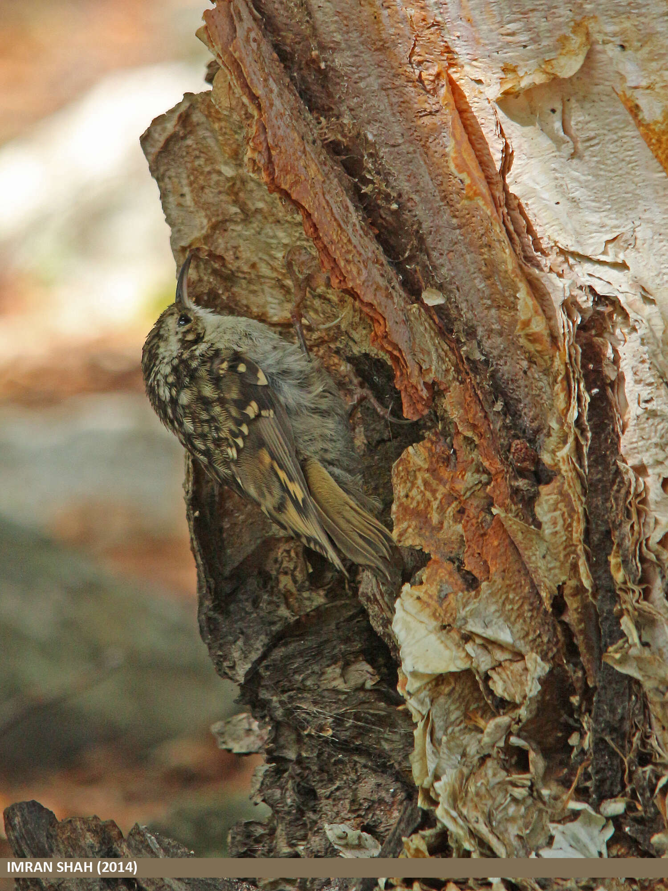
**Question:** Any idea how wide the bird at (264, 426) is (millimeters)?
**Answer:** Around 49 millimeters across.

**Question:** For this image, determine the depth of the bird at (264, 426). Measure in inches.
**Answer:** 14.6 inches from the camera.

